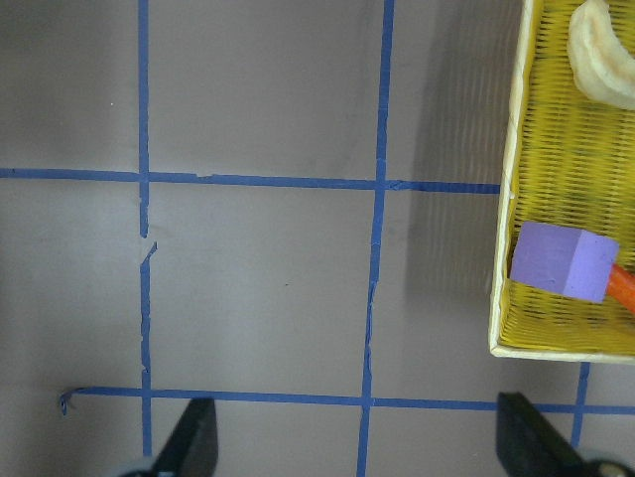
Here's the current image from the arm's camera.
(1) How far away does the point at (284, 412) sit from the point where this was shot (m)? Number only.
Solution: 0.514
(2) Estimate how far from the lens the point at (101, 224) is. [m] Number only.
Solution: 0.485
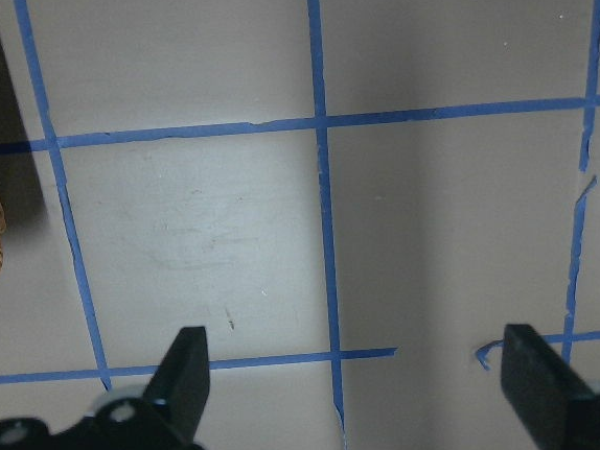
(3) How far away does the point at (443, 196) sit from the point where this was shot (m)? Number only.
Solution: 0.450
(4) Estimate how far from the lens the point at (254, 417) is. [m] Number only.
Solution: 0.528
